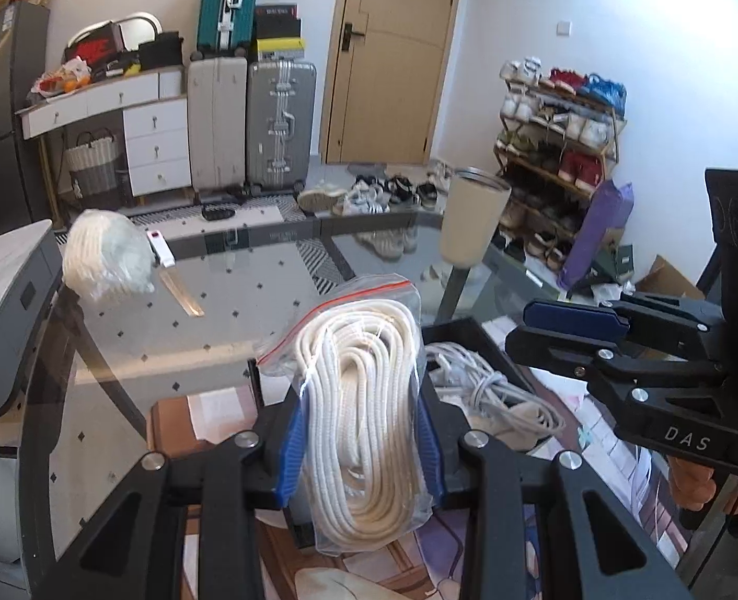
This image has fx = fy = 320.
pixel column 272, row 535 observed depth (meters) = 0.164
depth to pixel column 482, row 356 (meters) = 0.238
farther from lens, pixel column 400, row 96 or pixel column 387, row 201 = pixel column 400, row 96
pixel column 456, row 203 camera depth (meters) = 0.402
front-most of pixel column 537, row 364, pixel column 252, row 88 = pixel column 537, row 364
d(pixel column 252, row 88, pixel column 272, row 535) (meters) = 1.661
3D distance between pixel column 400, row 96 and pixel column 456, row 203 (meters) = 2.116
